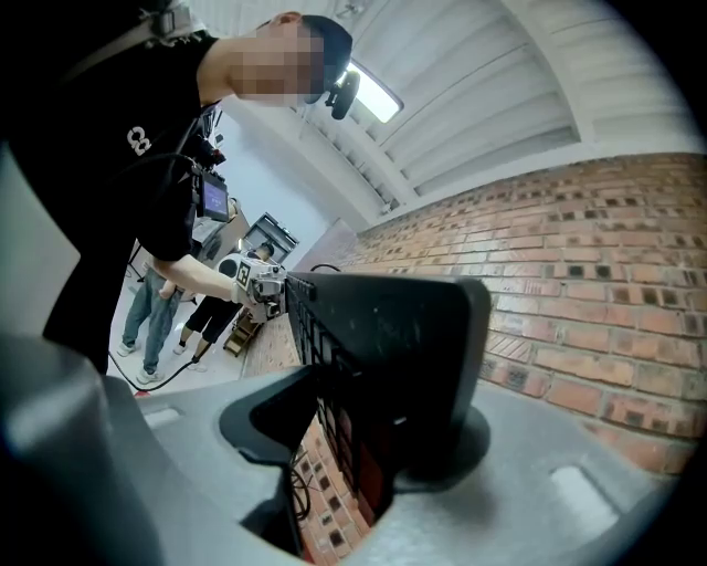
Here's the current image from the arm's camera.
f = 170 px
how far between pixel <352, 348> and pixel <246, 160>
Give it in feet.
Looks like 18.6 feet.

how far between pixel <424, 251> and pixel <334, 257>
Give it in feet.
Looks like 5.2 feet.

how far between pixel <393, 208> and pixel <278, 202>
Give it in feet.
Looks like 12.7 feet.

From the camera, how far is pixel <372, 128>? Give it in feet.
4.2 feet from the camera.

